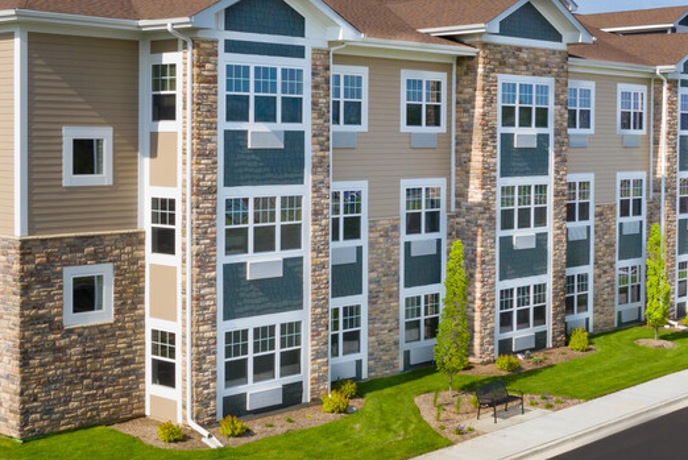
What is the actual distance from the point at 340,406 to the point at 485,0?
13.8 meters

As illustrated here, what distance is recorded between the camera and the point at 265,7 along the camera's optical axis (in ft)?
78.9

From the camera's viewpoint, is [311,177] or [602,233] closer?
[311,177]

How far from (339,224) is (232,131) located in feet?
16.3

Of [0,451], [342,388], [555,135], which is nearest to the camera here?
[0,451]

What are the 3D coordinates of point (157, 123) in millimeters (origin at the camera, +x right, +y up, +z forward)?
(-4750, 2755, 24130)

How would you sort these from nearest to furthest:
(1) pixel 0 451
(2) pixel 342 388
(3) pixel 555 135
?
1. (1) pixel 0 451
2. (2) pixel 342 388
3. (3) pixel 555 135

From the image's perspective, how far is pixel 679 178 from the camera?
37715mm

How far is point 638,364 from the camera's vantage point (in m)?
31.1

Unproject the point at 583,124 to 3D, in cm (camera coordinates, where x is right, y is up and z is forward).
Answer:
(891, 392, 3404)

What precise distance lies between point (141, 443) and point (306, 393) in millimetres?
4932

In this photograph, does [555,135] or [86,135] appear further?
[555,135]

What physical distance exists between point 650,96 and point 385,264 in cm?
1519

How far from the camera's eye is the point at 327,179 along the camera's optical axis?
2596 cm

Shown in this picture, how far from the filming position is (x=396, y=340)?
1151 inches

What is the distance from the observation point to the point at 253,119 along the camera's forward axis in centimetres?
2425

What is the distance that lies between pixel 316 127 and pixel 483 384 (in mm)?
9157

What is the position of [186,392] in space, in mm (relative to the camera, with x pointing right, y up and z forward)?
(-3878, -3988, 23956)

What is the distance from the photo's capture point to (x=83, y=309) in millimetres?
23767

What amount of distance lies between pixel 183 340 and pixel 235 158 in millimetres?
4713

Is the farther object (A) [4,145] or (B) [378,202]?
(B) [378,202]

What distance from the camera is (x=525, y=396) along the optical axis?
91.5 feet

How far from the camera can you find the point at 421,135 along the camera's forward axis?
29.2 meters
